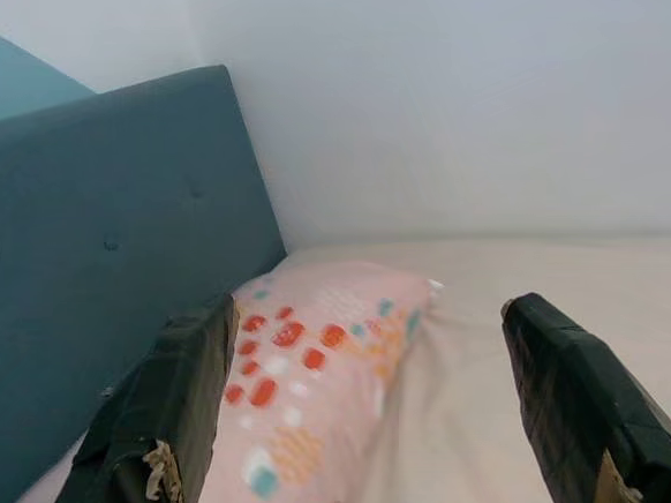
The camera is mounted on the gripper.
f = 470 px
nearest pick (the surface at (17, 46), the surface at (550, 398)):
the surface at (550, 398)
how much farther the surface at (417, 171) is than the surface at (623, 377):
0.85 metres
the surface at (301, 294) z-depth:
0.65 metres
